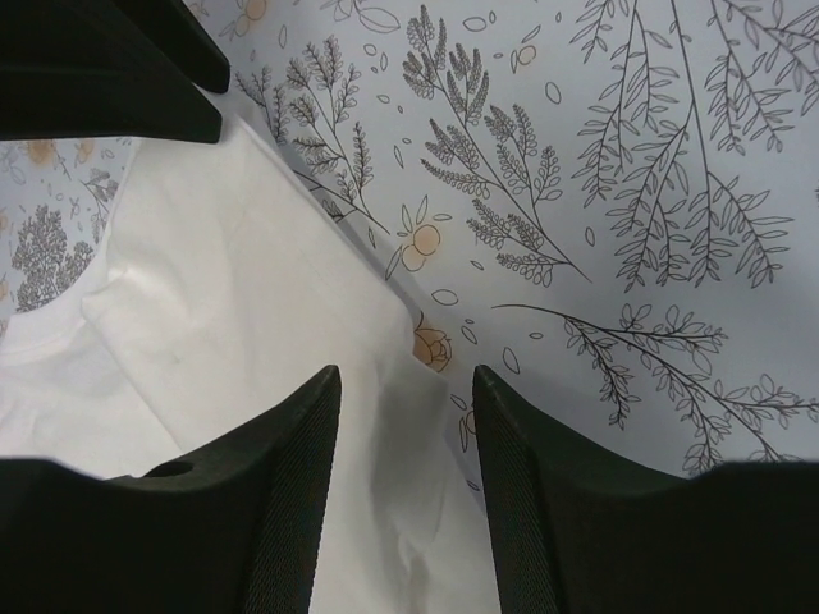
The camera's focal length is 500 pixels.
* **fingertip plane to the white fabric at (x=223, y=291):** 5.3 centimeters
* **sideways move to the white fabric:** 7.3 centimeters left
